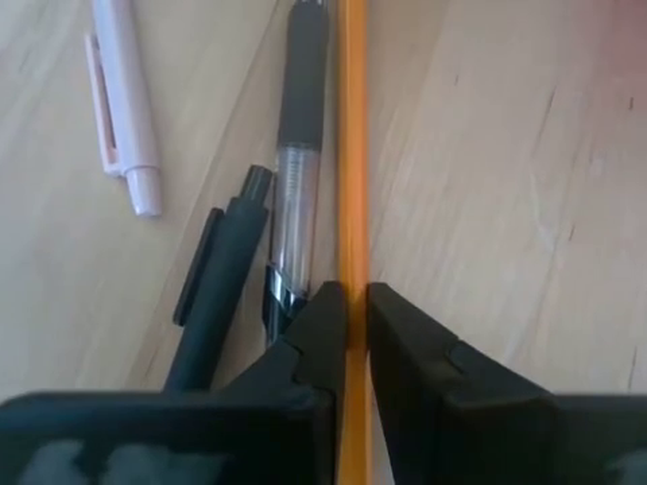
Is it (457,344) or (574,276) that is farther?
(574,276)

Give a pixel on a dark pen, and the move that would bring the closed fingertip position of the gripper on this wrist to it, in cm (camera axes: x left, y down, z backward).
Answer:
(205, 303), offset (3.3, -0.5, 1.5)

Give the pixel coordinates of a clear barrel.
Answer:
(291,175)

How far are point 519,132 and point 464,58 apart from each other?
2.4cm

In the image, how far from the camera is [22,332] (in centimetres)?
9.1

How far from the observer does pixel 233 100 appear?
0.104 metres

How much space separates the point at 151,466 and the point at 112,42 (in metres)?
0.095

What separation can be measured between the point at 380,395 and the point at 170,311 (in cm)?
4.9

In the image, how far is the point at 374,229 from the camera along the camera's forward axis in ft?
0.347

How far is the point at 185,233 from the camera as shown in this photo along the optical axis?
0.099m

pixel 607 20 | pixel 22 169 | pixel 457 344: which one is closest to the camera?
pixel 457 344

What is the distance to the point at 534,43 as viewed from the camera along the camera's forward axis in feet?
0.384

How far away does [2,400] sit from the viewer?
9.1 centimetres

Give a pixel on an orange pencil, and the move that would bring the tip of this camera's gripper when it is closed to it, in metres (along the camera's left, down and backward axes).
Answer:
(352, 148), offset (0.000, -0.041, 0.004)

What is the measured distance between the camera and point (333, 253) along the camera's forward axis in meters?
0.104

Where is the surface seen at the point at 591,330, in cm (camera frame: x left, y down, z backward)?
(-6.6, 2.2, -11.0)

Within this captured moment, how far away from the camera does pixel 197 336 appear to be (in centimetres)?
9.4

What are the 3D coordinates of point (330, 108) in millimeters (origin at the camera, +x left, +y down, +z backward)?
(-2, -33, -109)

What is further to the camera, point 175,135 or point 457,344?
point 175,135

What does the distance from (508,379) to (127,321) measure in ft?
0.251
